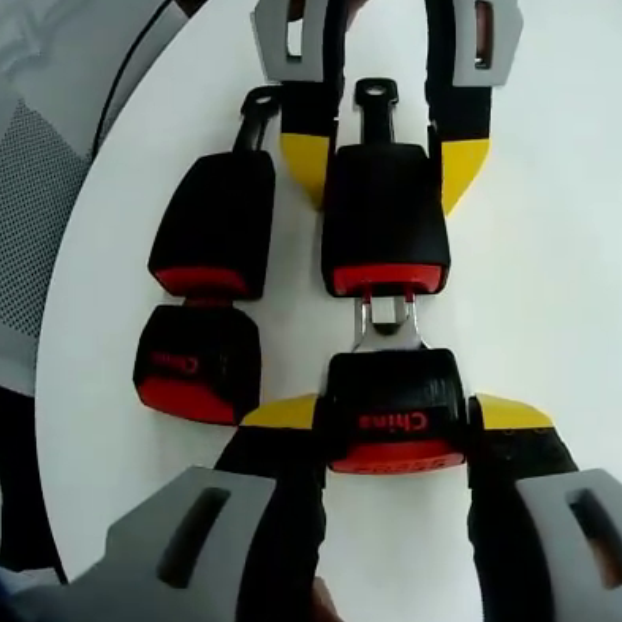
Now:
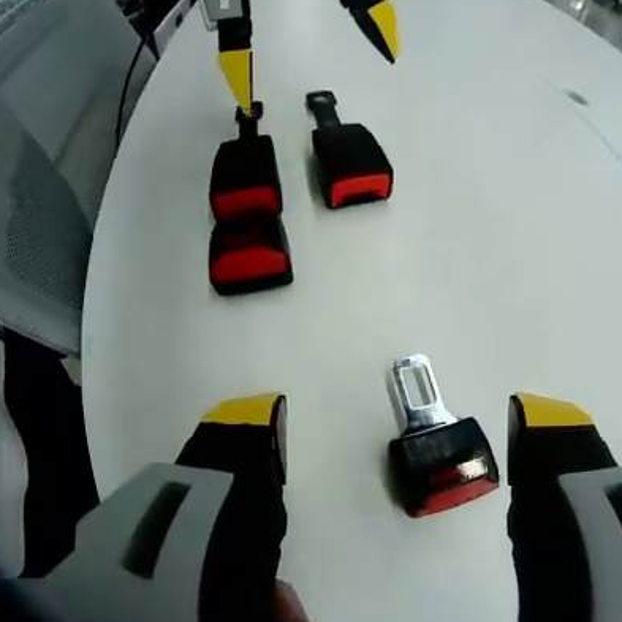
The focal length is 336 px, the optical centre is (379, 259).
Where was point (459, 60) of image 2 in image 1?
[574, 58]
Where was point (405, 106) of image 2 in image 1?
[497, 115]
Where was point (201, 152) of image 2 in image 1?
[191, 156]
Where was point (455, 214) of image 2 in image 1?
[539, 327]
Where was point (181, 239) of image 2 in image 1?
[135, 297]
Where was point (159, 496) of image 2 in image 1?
on the gripper
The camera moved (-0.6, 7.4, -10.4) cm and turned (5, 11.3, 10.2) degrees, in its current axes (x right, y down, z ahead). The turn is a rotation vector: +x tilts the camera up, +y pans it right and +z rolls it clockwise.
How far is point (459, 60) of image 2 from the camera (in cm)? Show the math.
Same point in image 1: (574, 58)
Lens distortion: too large to triangulate
Estimated depth ~ 41.9 cm
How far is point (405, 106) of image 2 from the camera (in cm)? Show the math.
Same point in image 1: (497, 115)
Lens distortion: too large to triangulate
Estimated depth ~ 34.4 cm
